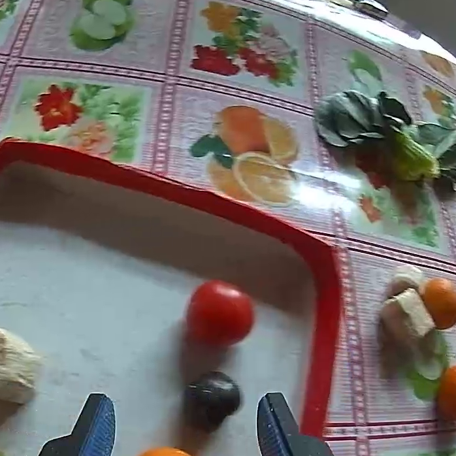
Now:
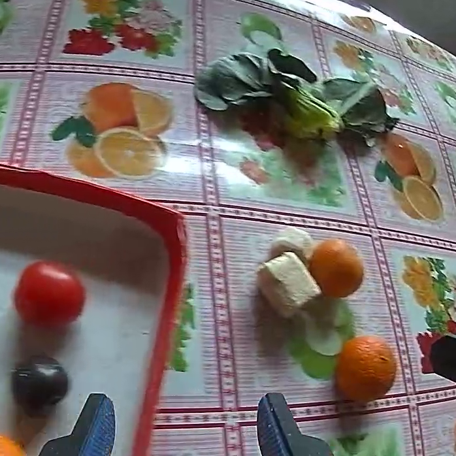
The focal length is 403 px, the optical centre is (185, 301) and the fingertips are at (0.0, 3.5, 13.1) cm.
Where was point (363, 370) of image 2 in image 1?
out of view
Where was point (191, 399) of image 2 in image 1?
[331, 415]
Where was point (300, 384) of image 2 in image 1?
[410, 404]
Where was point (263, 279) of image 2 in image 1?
[391, 311]
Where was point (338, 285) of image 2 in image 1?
[445, 319]
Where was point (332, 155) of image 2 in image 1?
[428, 197]
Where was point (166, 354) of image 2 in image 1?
[324, 376]
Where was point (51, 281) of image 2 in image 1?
[225, 300]
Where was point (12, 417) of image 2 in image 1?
[178, 432]
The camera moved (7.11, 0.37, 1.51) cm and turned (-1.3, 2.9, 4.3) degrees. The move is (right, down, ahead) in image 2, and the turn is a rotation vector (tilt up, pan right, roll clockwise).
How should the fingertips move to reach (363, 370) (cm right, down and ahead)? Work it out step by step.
Match in image 1: out of view, so can't triangulate
Depth by eye: about 19.4 cm
Right of the camera: about 9.3 cm
Down from the camera: about 3.6 cm
Offset = (right, down, depth) - fingertips = (9.3, 3.6, 19.4) - (0.0, 3.5, 13.1) = (9.3, 0.1, 6.3) cm
Between the fingers? no
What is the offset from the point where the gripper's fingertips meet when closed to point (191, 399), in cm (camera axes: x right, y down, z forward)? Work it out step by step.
Match in image 1: (331, 415)
Lens distortion: too large to triangulate
Depth by eye: about 19.5 cm
Right of the camera: about 0.3 cm
Down from the camera: about 4.9 cm
Offset = (right, down, depth) - fingertips = (0.3, 4.9, 19.5) - (0.0, 3.5, 13.1) = (0.3, 1.4, 6.4) cm
Between the fingers? no
